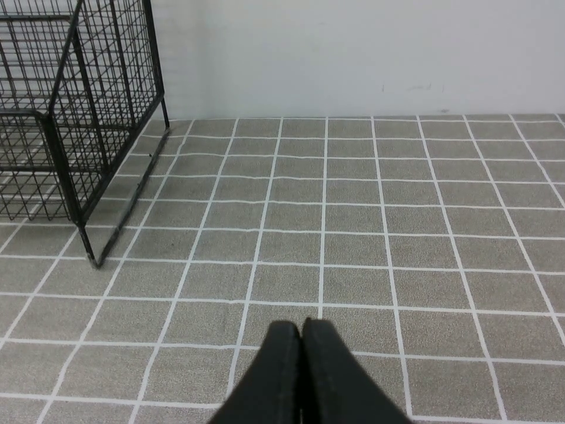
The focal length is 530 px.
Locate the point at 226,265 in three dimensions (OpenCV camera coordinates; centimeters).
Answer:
(-4.0, 3.9, 38.6)

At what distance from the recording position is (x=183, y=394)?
295 millimetres

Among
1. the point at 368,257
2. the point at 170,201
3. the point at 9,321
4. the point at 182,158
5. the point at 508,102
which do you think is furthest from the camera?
the point at 508,102

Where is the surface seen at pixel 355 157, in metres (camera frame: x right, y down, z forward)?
(0.071, -0.053, 0.518)

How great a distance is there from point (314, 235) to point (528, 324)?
0.161m

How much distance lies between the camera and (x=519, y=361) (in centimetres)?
30.8

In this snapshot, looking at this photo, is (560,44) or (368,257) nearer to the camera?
(368,257)

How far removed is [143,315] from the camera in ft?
1.135

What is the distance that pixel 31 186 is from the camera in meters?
0.484

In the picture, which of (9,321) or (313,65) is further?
(313,65)

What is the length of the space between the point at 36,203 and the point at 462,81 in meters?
0.432

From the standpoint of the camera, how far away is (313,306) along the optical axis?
0.349 meters

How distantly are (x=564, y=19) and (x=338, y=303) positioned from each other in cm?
38.0

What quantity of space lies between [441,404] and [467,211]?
195 millimetres

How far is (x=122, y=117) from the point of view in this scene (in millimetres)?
557

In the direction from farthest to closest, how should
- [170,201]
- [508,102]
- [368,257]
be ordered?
[508,102] > [170,201] > [368,257]

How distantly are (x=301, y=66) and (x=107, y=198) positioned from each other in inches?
9.48

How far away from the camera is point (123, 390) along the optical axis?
299mm

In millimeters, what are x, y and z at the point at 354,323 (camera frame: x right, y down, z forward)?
(45, 70, 335)

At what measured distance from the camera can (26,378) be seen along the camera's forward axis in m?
0.308

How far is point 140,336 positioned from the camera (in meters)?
0.332

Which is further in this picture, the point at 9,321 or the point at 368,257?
the point at 368,257

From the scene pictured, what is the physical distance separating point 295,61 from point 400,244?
0.822ft
